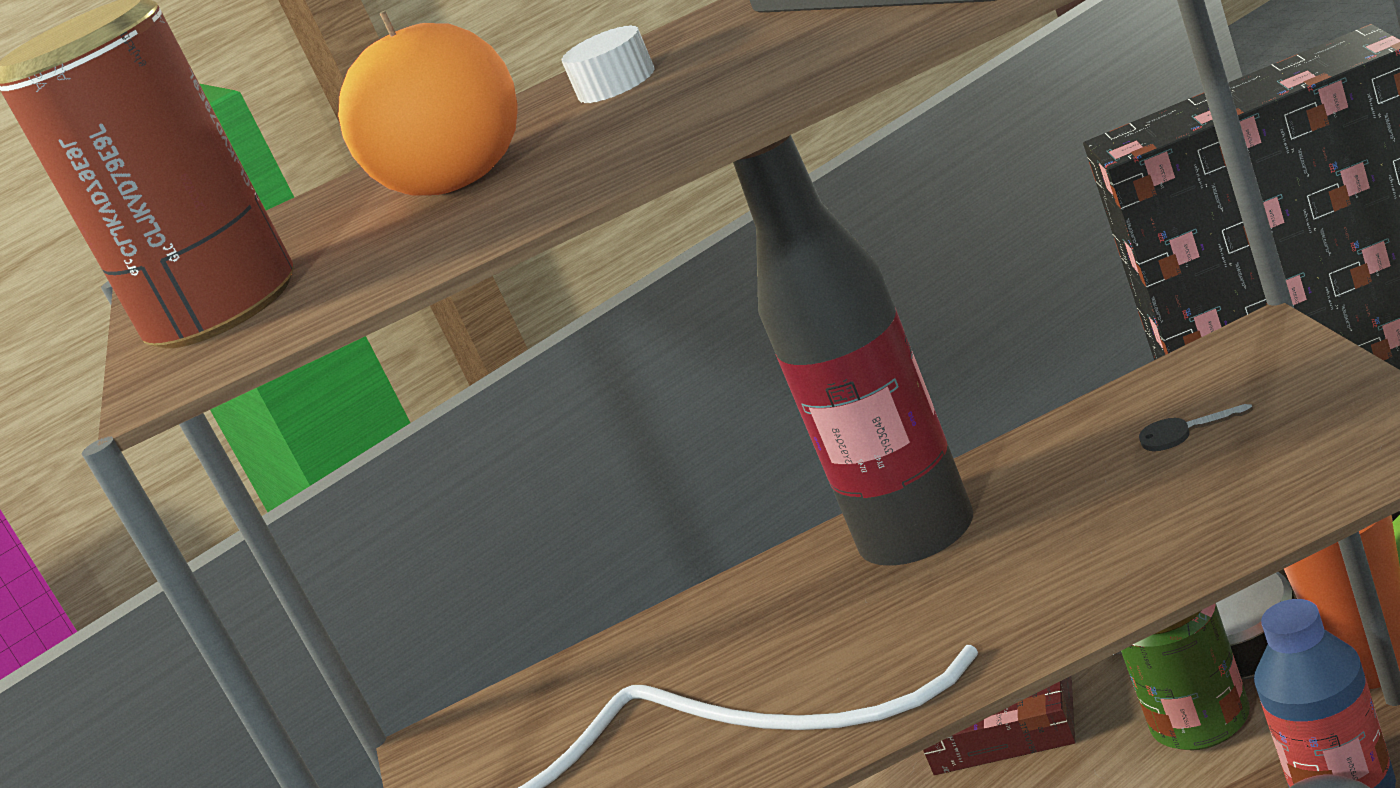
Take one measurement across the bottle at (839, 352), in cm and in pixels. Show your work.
Physical size ≈ 5.9 cm
Edge pixels: (784, 375), (902, 328)
Size in pixels = sqrt((902 - 784)^2 + (375 - 328)^2) = 127 px
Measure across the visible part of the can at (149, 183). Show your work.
Physical size ≈ 12.9 cm
Edge pixels: (65, 22), (227, 330)
Size in pixels = sqrt((227 - 65)^2 + (330 - 22)^2) = 348 px
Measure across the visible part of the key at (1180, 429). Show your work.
Physical size ≈ 5.2 cm
Edge pixels: (1140, 440), (1247, 413)
Size in pixels = sqrt((1247 - 1140)^2 + (440 - 413)^2) = 110 px
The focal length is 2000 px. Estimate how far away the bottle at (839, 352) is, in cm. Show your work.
Distance = focal length * physical size / size in pixels = 2000 * 5.9 / 127 = 92.9 cm
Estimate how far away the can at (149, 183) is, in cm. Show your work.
Distance = focal length * physical size / size in pixels = 2000 * 12.9 / 348 = 74.1 cm
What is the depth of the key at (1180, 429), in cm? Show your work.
Distance = focal length * physical size / size in pixels = 2000 * 5.2 / 110 = 94.5 cm
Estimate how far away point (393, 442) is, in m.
1.45
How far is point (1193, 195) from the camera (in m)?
1.20
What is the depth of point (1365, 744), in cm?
106.9
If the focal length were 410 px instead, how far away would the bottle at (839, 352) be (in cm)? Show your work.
Distance = focal length * physical size / size in pixels = 410 * 5.9 / 127 = 19.0 cm
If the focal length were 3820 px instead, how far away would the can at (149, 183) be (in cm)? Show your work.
Distance = focal length * physical size / size in pixels = 3820 * 12.9 / 348 = 141.6 cm
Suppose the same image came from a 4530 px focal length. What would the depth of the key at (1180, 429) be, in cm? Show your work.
Distance = focal length * physical size / size in pixels = 4530 * 5.2 / 110 = 214.1 cm
